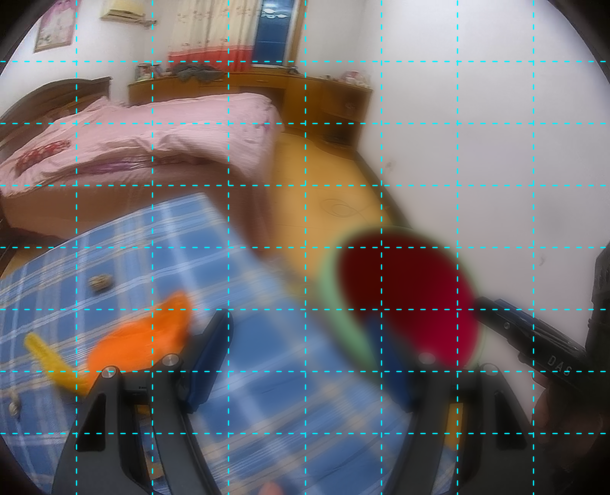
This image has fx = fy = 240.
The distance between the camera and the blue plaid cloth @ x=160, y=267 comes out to 24.6 centimetres.
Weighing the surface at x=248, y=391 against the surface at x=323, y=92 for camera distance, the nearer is the surface at x=248, y=391.
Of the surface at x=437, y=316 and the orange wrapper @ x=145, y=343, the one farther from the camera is the surface at x=437, y=316.
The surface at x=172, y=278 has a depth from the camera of 23.8 centimetres.
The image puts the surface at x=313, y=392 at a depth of 17.3 centimetres.
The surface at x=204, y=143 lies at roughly 64.0 centimetres from the camera.
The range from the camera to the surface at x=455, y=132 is 84.7 centimetres.
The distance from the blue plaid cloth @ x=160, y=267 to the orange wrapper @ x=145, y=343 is 12.1 centimetres.
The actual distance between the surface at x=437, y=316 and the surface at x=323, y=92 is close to 257.8 centimetres.
